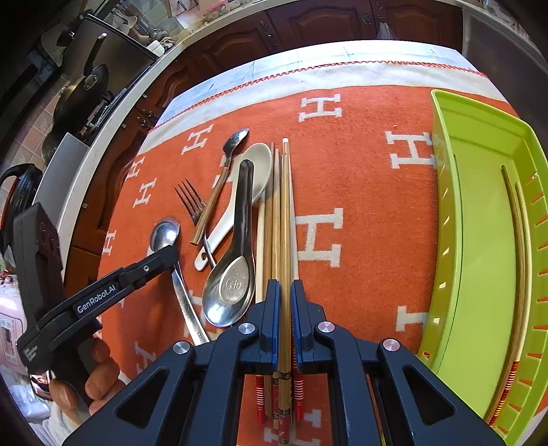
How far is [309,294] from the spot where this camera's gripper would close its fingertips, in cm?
4.4

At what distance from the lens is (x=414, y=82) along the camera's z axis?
0.664ft

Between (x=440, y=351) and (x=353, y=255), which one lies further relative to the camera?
(x=353, y=255)

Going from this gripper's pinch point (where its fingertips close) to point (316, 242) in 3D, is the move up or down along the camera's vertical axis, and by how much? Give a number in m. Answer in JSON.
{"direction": "up", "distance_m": 0.030}

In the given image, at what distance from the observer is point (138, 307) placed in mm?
234

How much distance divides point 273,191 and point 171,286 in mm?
171

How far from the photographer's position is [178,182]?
0.28 meters

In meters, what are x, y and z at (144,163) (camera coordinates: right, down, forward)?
(-0.313, -0.159, 0.373)

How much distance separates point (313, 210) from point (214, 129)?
23.8cm

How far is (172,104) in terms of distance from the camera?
0.48m

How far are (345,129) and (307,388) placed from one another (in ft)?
0.86

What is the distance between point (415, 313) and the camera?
13.1 centimetres

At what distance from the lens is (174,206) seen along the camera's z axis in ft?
0.88

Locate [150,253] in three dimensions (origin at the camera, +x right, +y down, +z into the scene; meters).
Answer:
(-0.193, 0.027, 0.257)

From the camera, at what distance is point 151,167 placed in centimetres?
34.8

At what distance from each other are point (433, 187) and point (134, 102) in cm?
86.6

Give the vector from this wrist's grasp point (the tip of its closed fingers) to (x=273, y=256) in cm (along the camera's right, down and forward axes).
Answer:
(-0.8, -2.1, 1.7)

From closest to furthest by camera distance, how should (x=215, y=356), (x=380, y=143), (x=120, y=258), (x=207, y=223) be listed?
(x=215, y=356) < (x=380, y=143) < (x=207, y=223) < (x=120, y=258)

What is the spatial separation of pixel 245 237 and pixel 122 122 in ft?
2.31

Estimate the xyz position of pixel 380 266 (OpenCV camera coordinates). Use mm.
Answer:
(76, 26, 154)

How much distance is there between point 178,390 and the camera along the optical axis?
0.147ft

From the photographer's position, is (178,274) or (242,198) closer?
(242,198)

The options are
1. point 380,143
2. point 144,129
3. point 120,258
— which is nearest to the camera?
point 380,143

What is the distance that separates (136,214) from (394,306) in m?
0.40

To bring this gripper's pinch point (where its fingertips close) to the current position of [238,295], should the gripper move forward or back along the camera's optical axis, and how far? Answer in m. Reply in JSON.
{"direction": "forward", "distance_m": 0.030}

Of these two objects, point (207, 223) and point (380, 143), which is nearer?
point (380, 143)

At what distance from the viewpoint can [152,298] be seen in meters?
0.23
